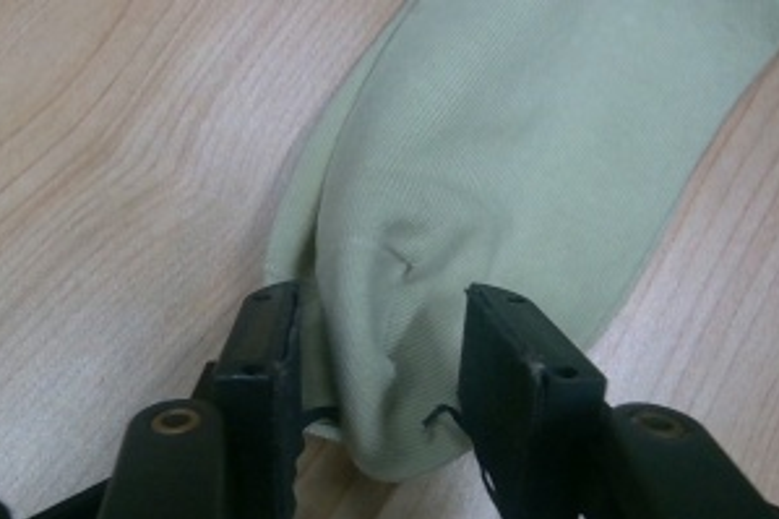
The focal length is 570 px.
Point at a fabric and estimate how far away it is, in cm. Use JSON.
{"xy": [524, 113], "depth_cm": 11.4}
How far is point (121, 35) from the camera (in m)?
0.134
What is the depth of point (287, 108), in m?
0.132
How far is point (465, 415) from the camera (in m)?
0.094
